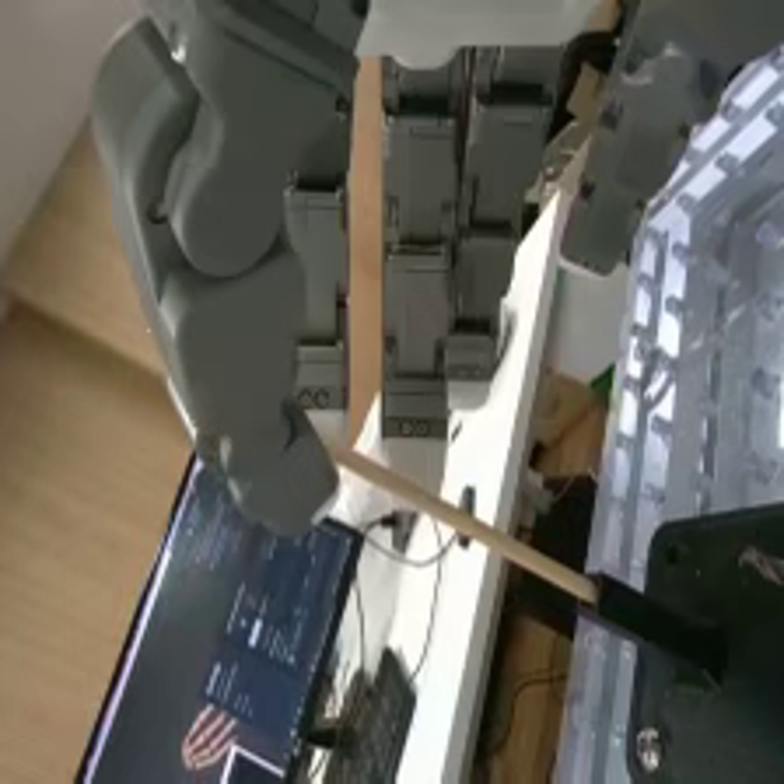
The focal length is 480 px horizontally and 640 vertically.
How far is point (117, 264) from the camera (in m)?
2.411
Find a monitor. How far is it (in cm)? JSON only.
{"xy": [239, 631], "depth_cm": 80.0}
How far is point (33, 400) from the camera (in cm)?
235.1
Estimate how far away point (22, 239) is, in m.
2.364
